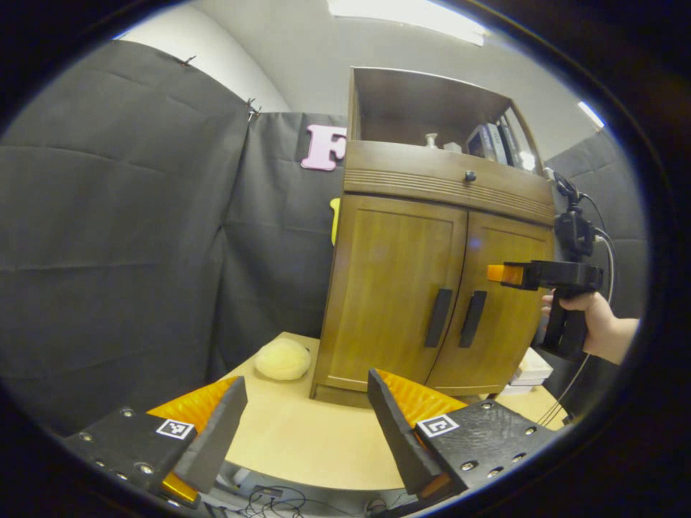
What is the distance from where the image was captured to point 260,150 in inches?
43.64

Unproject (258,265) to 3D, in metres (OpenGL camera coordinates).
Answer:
(-0.442, -0.036, -1.105)

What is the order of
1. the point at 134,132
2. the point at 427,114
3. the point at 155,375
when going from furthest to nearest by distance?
the point at 427,114, the point at 155,375, the point at 134,132

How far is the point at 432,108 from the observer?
30.13 inches

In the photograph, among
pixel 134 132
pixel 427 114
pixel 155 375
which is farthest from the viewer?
pixel 427 114

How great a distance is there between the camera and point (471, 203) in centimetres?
48.5

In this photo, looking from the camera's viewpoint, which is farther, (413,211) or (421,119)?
(421,119)

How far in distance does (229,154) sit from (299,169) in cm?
41.5

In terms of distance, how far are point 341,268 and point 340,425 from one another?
485 mm

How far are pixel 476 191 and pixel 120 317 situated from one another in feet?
3.859

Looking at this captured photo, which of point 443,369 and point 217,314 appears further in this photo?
point 217,314

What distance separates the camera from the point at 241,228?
1.102m

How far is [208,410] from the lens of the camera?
0.262 feet

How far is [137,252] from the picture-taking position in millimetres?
565

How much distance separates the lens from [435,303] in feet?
1.644

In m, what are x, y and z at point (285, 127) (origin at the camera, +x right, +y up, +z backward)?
(-0.322, 0.904, -1.141)

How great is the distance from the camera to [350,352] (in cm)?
54.5

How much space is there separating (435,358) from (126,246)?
1.043 meters

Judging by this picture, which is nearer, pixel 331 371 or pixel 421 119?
pixel 331 371

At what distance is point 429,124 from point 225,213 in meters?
1.192

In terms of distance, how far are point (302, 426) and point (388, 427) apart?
0.536 metres

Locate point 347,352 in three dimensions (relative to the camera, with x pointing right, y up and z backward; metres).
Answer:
(0.013, -0.270, -0.546)

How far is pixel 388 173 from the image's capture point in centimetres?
50.3
